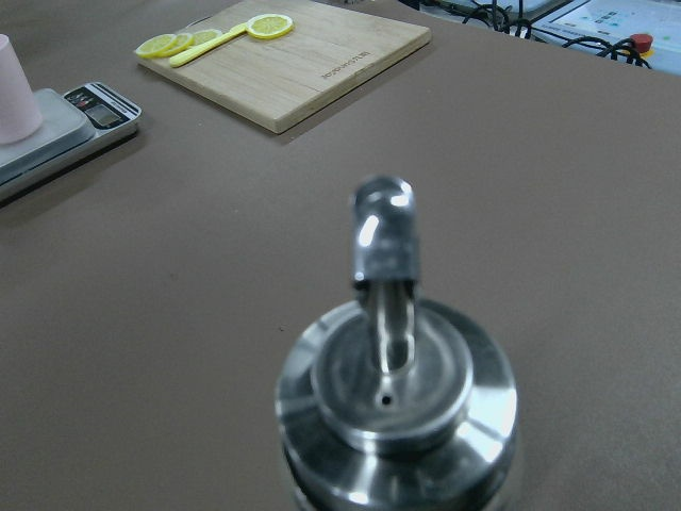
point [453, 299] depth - 321 mm
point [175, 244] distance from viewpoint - 402 mm
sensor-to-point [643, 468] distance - 235 mm
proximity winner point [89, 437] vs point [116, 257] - Point [89, 437]
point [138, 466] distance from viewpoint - 274 mm
